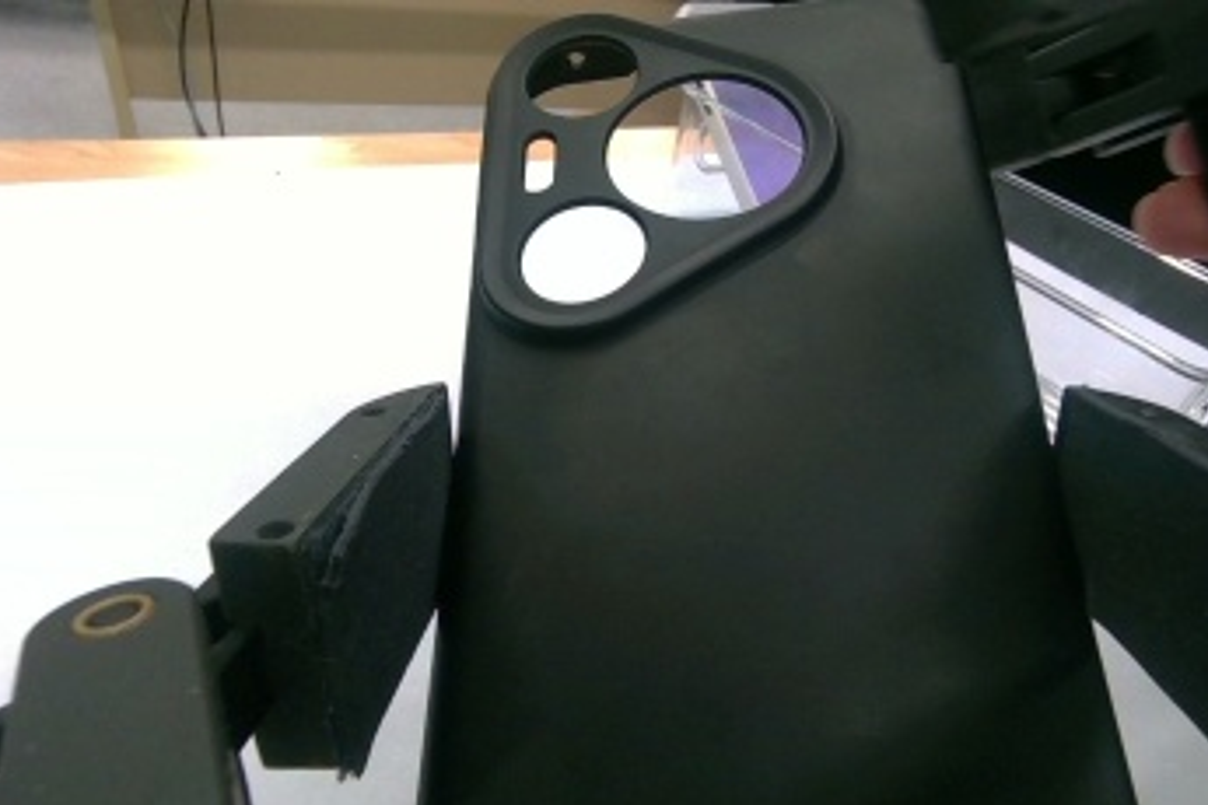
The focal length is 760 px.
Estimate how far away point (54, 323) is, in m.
0.248
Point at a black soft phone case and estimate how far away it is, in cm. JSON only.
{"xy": [768, 649], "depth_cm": 7.8}
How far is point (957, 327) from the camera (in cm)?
8.9
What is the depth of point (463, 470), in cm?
9.1
